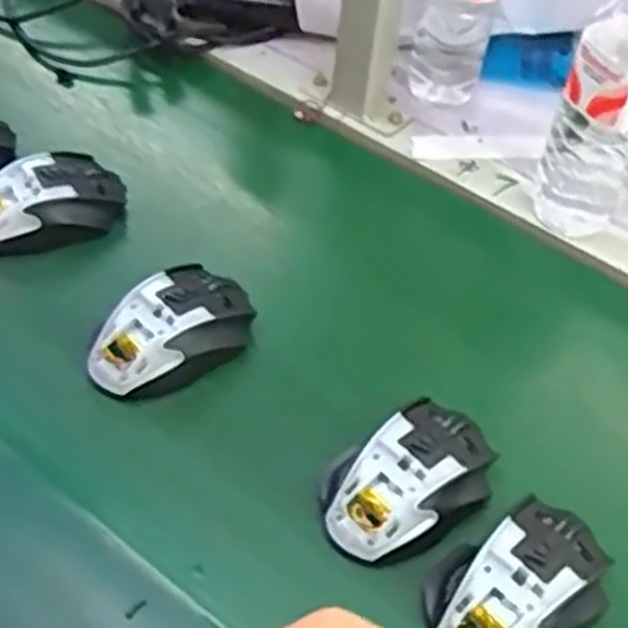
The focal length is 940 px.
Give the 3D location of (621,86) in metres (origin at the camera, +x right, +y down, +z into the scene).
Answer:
(0.206, -0.152, 0.629)

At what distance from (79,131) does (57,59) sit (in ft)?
0.392

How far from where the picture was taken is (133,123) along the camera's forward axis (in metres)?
0.822

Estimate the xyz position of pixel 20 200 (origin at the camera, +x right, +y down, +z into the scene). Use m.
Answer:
(-0.212, -0.082, 0.674)

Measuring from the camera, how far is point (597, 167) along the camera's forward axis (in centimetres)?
67.2

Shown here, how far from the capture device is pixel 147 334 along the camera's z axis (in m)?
0.600

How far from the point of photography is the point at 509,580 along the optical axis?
49.5cm

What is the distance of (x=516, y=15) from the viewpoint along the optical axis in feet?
2.875

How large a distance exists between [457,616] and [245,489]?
0.561 feet

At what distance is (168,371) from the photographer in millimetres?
594

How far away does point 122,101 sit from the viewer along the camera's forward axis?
0.846 m

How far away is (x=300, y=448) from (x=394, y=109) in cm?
32.8

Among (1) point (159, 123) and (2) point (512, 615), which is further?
(1) point (159, 123)

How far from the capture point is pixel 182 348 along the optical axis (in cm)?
59.6

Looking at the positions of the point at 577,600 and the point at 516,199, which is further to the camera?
the point at 516,199

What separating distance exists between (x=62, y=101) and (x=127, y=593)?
472mm

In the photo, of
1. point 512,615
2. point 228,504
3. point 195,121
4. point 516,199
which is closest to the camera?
point 512,615

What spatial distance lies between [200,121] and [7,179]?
217 millimetres

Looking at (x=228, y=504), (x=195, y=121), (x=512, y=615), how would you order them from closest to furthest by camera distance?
(x=512, y=615) < (x=228, y=504) < (x=195, y=121)

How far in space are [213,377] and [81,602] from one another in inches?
6.83

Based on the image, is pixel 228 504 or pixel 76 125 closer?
pixel 228 504

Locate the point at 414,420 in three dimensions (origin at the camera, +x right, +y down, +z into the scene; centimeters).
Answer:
(6.0, 6.4, 56.0)

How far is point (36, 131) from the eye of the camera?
0.769 metres
